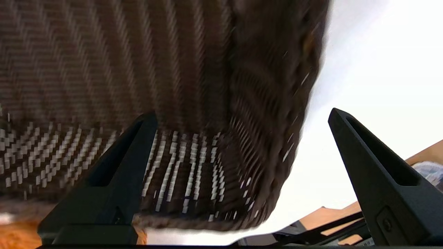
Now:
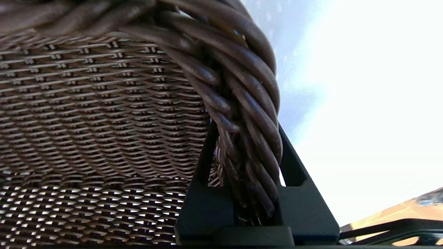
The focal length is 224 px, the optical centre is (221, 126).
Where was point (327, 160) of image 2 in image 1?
[312, 144]
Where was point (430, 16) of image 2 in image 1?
[393, 14]
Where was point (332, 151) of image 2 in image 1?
[316, 135]
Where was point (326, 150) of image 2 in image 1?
[311, 133]
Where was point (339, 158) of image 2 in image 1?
[322, 143]
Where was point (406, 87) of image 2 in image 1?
[378, 75]
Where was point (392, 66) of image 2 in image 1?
[367, 54]
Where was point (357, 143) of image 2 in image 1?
hidden
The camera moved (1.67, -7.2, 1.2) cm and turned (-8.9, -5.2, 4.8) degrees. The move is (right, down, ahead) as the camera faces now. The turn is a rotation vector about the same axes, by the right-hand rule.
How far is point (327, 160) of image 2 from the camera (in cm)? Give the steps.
Same point in image 1: (312, 144)
Lens distortion: small
Without the rotation = (312, 144) rotated by (8.9, 5.2, -4.8) degrees = (337, 100)
Shift in y = 100 - 160 = -60 px
Pixels from centre = 100 - 126 = -26 px
Depth = (focal length * move down - pixels from centre * move ahead) / shift = (224 * (-7.2) - (-26) * 1.2) / (-60) = (-1612.8 - (-31.2)) / (-60) = -1581.6 / (-60) = 26.4 cm
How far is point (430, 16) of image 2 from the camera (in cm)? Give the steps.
Same point in image 1: (393, 14)
Lens distortion: small
Without the rotation = (393, 14) rotated by (8.9, 5.2, -4.8) degrees = (436, -64)
Shift in y = -64 - 16 = -80 px
Pixels from centre = -64 - 126 = -190 px
Depth = (focal length * move down - pixels from centre * move ahead) / shift = (224 * (-7.2) - (-190) * 1.2) / (-80) = (-1612.8 - (-228)) / (-80) = -1384.8 / (-80) = 17.3 cm
